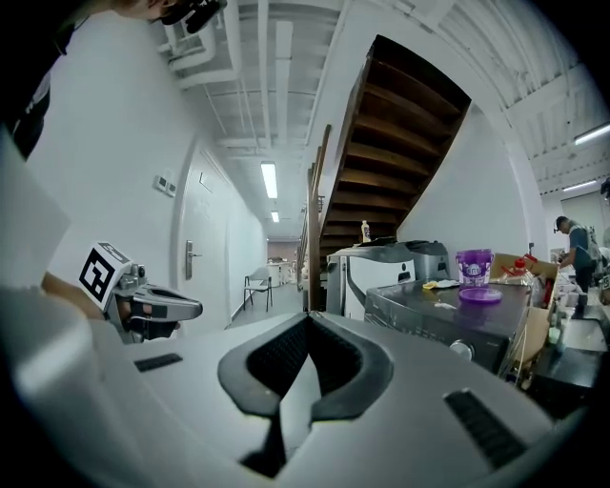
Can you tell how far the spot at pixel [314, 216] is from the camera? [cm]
about 202.2 cm
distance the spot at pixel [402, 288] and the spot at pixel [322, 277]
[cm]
about 171.8 cm
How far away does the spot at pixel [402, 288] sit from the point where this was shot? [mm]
about 611 mm
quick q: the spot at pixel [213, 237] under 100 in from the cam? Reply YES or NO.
YES
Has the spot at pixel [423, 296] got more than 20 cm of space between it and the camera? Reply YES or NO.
YES
